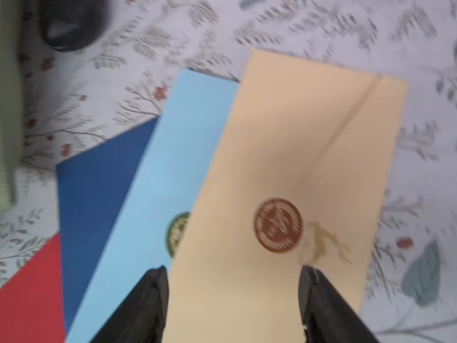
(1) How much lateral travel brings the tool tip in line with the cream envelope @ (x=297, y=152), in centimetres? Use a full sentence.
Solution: To line the gripper up with the cream envelope @ (x=297, y=152), it needs to move 4.3cm right.
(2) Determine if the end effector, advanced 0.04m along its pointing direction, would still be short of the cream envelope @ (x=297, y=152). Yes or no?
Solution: yes
